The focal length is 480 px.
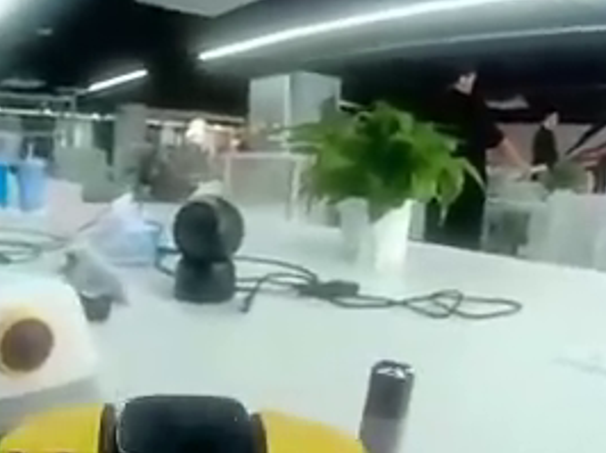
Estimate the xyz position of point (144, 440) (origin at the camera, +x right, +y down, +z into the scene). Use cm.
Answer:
(-3.0, 4.5, 8.8)

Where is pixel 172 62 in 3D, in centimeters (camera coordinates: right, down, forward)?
(-151.5, -194.7, 533.9)

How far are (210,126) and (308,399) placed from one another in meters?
5.328

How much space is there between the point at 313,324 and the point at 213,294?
0.455ft

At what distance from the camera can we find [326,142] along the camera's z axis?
0.922 meters

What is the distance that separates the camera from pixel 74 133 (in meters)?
4.877

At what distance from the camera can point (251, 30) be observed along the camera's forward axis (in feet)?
15.146

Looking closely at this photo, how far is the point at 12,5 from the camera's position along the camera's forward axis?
3683 mm

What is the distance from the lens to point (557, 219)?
49.29 inches

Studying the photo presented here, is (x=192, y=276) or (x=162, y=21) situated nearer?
(x=192, y=276)

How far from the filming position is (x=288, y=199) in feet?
8.009

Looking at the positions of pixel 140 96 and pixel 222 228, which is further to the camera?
pixel 140 96

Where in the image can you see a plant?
(381,167)

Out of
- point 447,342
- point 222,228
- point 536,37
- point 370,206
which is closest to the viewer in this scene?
point 447,342

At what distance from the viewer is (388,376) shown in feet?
0.833

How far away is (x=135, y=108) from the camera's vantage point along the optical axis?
5.163m

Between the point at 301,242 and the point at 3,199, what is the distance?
0.845m

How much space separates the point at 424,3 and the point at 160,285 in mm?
3938
